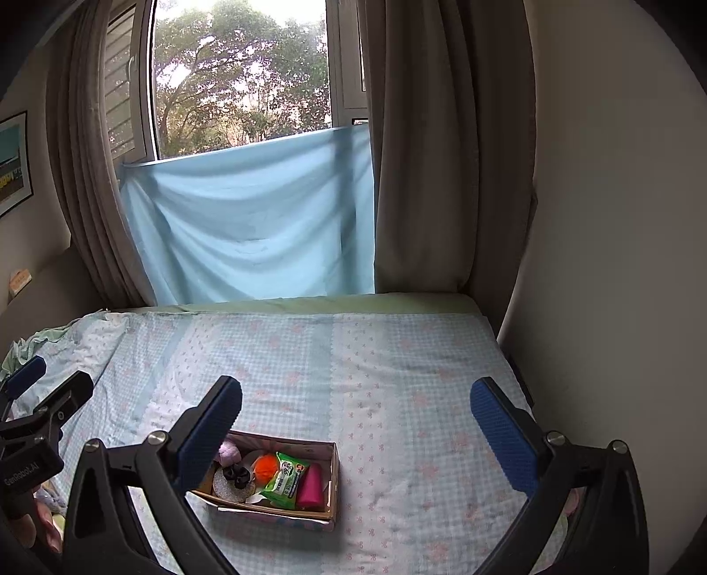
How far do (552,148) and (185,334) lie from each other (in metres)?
1.445

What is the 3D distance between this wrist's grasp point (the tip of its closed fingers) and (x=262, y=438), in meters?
0.499

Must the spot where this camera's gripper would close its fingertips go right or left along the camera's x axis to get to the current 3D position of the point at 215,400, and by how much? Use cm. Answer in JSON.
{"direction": "left", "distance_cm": 5.5}

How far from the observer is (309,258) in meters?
1.204

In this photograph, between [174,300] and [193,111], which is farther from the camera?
[174,300]

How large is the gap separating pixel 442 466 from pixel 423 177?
81.1 centimetres

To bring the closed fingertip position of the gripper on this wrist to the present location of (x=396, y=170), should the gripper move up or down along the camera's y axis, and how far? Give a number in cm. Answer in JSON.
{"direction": "up", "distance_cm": 45.0}

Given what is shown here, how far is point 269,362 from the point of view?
31.51 inches

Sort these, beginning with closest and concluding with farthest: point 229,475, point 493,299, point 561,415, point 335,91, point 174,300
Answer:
point 229,475, point 561,415, point 335,91, point 493,299, point 174,300

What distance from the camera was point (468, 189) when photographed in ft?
2.565

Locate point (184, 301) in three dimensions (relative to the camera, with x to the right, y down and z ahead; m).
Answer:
(-0.970, -0.006, 1.332)

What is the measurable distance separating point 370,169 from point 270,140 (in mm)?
422

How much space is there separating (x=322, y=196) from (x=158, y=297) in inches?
41.44

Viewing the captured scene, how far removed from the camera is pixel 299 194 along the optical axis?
1.029 meters

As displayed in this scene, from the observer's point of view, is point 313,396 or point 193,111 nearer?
point 313,396

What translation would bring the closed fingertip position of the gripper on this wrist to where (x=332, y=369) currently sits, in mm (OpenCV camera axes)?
(-64, 157, 644)

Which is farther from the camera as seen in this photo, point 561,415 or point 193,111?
point 193,111

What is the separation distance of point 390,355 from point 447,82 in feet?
2.768

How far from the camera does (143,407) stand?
636 millimetres

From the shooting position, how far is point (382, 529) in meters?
0.407

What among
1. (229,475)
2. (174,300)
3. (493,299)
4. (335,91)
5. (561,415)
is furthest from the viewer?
(174,300)

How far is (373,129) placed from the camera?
2.426 ft

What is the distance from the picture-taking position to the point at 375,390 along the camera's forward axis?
2.314 ft

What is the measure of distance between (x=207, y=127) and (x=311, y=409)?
1170mm

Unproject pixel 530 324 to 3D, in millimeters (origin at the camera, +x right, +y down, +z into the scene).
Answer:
(638, 81, 831)

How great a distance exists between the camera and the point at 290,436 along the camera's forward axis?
60.4cm

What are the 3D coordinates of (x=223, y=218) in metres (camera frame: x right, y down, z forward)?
(-0.577, -0.373, 1.064)
